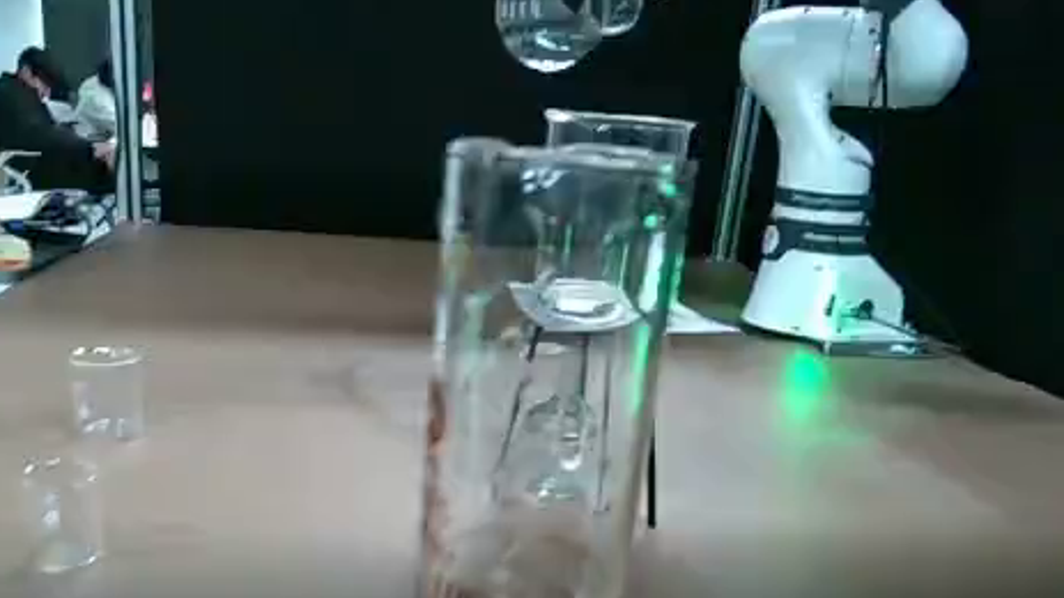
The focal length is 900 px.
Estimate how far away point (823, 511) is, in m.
0.618
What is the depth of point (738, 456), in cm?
71.0
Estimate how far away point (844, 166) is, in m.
1.072
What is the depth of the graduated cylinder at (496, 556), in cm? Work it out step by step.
Actual size ≈ 3.6 cm
Endpoints: (421, 551), (628, 565)
Apparent size = √((628 − 421)² + (565 − 551)²) = 207 px
Distance from the camera = focal length × actual size / apparent size = 900 × 3.6 / 207 = 15.7 cm
